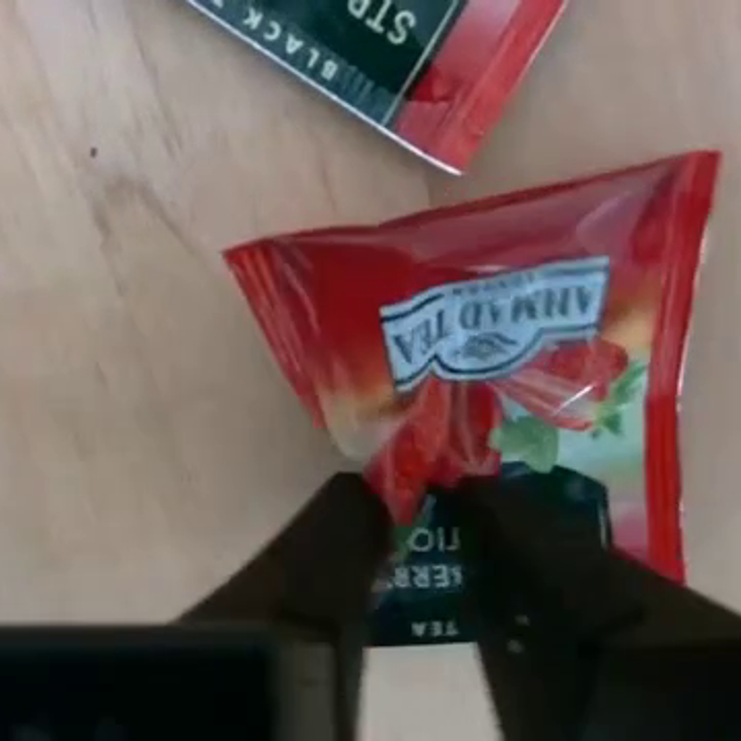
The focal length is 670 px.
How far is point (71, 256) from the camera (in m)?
0.077
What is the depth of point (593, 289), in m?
0.078
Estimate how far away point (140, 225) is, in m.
0.076
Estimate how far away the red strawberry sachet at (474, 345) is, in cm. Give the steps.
True span ≈ 5.1 cm
Edges: (262, 327), (682, 364)
Span in the image = √((682 − 262)² + (364 − 327)²) = 422 px
Depth = focal length × true span / span in the image = 670 × 5.1 / 422 = 8.1 cm
